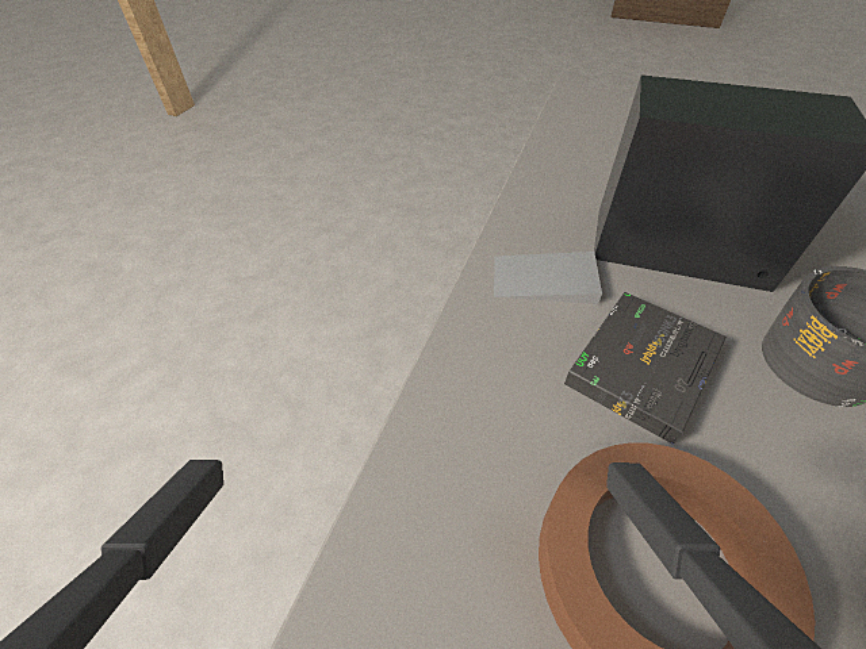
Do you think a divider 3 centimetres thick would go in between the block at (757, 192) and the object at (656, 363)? Yes.
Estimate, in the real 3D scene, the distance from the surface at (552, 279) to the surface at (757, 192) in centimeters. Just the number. 14
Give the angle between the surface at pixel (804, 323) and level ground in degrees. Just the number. 88
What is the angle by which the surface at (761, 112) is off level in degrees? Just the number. 0
